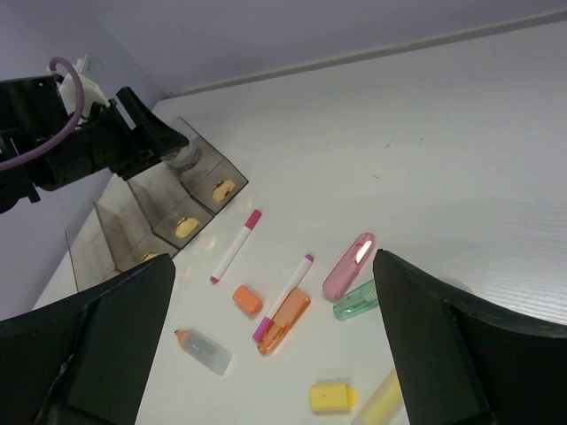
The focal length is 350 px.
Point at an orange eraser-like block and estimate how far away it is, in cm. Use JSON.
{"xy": [244, 297], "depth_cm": 44.3}
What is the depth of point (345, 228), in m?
0.44
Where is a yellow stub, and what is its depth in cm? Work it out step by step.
Pixel: (328, 397)
Edge pixels: (310, 397), (357, 397)
Size in pixels = 357 - 310 = 47 px
Actual size: about 4.5 cm
Distance = focal length * actual size / size in pixels = 350 * 4.5 / 47 = 33.5 cm
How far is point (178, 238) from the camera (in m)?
0.55
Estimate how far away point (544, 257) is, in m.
0.32
